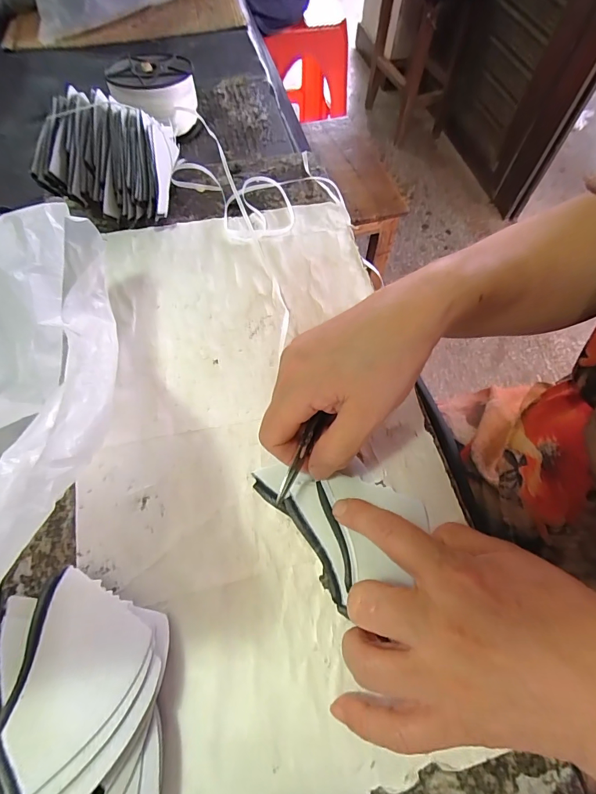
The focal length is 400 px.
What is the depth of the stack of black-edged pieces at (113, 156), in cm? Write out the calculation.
Edge pixels: (40, 130), (170, 196)
Real span ≈ 13.8 cm
Span in pixels = sqrt((170 - 40)^2 + (196 - 130)^2) = 146 px
Distance = focal length * real span / span in pixels = 400 * 13.8 / 146 = 37.8 cm
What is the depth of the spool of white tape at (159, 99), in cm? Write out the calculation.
Edge pixels: (109, 92), (196, 92)
Real span ≈ 10.1 cm
Span in pixels = 196 - 109 = 87 px
Distance = focal length * real span / span in pixels = 400 * 10.1 / 87 = 46.4 cm
